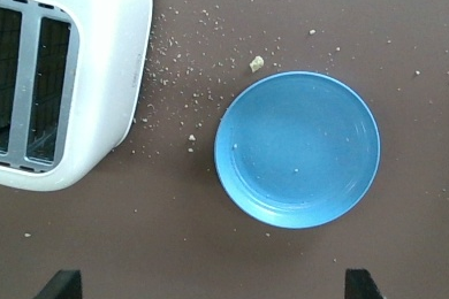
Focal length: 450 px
From the end effector fingertips to the blue plate seen at (x=297, y=146) it is 39 cm.
